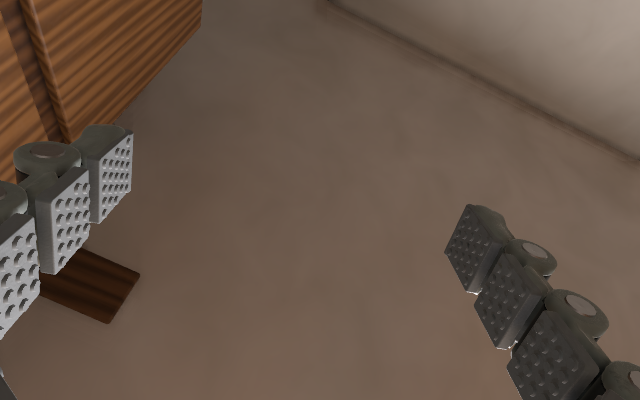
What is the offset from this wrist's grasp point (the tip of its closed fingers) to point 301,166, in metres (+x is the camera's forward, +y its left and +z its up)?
(1.724, 0.076, 0.147)

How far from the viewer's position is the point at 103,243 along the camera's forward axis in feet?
4.763

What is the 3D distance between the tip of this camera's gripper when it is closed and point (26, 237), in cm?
8.3

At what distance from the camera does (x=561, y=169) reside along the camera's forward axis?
2429mm

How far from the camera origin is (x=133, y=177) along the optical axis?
1.606m

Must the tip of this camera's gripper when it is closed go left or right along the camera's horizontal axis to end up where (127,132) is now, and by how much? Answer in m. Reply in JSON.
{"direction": "left", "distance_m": 0.055}

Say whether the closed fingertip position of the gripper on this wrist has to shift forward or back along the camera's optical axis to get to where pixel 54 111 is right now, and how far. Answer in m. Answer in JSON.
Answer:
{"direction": "forward", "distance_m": 0.880}

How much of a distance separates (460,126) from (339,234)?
106.8 centimetres

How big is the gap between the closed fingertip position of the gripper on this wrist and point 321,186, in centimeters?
170.4

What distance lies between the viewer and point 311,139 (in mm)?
1969

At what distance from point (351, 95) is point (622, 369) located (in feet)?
7.192

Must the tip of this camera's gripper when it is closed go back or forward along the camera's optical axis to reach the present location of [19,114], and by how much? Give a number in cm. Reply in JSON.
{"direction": "forward", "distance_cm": 71.4}

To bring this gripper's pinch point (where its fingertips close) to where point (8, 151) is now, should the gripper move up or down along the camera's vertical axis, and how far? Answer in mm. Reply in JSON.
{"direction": "up", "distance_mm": 100}

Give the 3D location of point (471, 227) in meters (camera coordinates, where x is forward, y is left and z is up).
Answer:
(0.146, -0.053, -0.010)

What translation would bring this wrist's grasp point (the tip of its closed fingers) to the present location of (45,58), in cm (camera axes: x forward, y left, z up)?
(72.1, 56.0, 29.1)

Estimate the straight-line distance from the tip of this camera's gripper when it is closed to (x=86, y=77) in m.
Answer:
1.087

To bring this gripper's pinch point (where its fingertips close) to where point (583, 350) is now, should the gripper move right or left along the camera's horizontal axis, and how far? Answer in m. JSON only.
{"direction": "right", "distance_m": 0.066}

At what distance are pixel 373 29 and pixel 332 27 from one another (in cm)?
27.7

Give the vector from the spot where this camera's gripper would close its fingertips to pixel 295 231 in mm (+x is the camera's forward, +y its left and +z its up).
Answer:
(1552, 93, -129)

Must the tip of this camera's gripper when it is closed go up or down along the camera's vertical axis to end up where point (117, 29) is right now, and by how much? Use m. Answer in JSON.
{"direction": "up", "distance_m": 0.429}
